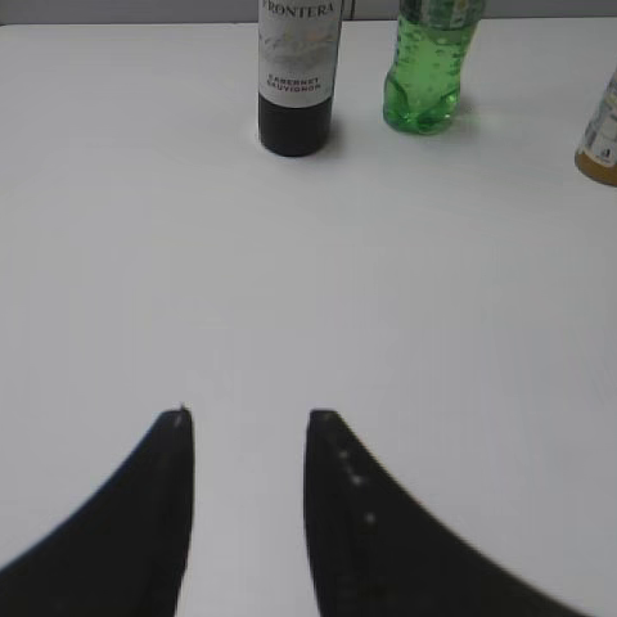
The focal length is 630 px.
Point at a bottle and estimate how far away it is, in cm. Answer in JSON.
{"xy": [435, 28], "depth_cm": 50.8}
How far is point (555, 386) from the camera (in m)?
0.400
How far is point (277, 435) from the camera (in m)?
0.387
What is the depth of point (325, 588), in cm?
9.9
